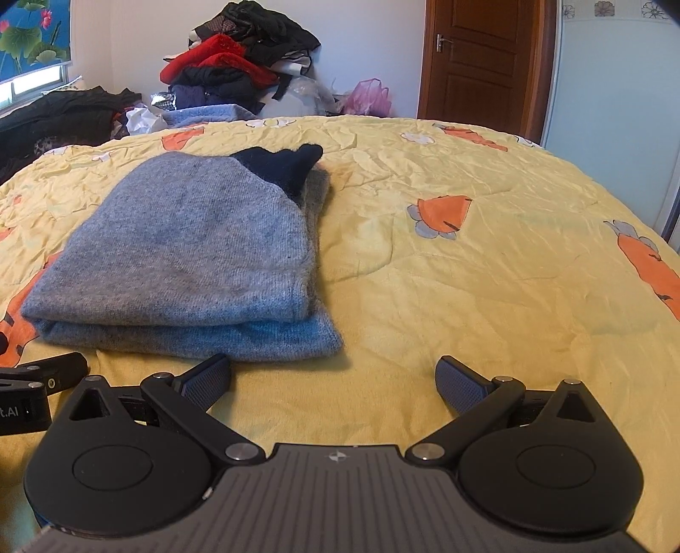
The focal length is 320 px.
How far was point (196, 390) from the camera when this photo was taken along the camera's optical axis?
9.3 centimetres

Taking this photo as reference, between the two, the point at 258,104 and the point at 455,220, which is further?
the point at 258,104

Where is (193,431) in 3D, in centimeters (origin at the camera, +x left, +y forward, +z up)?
(3.2, 6.1, -3.3)

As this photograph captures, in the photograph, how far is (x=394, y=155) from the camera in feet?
1.36

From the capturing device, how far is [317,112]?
5.632ft

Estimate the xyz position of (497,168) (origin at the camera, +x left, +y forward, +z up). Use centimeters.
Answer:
(-24.1, 40.8, 17.4)

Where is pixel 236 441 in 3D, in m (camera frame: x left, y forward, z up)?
(0.022, 0.061, -0.034)

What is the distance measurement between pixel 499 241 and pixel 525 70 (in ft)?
8.22

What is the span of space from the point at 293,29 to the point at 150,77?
4.334ft

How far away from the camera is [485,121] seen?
2000 millimetres

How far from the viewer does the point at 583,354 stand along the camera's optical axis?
144 mm

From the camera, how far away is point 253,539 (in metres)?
0.04

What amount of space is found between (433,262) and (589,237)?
0.698 ft

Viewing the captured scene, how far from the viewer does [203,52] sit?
1.26 metres

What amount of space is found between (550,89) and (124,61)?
123.08 inches

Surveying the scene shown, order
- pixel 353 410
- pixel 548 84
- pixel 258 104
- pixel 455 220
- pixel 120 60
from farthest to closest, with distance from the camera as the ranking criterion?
pixel 120 60
pixel 258 104
pixel 548 84
pixel 455 220
pixel 353 410

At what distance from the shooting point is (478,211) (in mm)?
270

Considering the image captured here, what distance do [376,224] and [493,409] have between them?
198 mm

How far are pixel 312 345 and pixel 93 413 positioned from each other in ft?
0.32

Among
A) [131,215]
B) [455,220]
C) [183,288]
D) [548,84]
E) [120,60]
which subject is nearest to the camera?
[183,288]

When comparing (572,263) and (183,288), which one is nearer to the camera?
(183,288)

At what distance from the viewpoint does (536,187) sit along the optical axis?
0.36m
